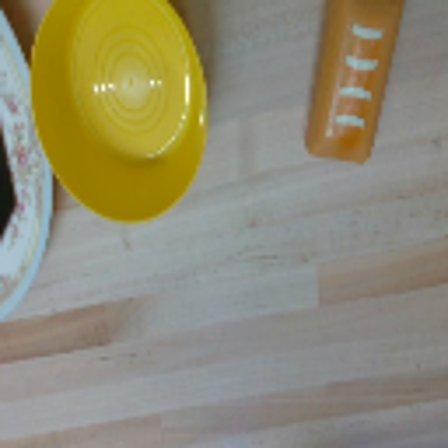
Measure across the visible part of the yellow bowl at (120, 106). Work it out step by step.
True size ≈ 10.9 cm
Edge pixels: (33, 112), (204, 112)
Apparent size = 204 - 33 = 171 px
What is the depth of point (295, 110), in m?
0.316
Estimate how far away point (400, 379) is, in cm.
40.5
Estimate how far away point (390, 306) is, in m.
0.378
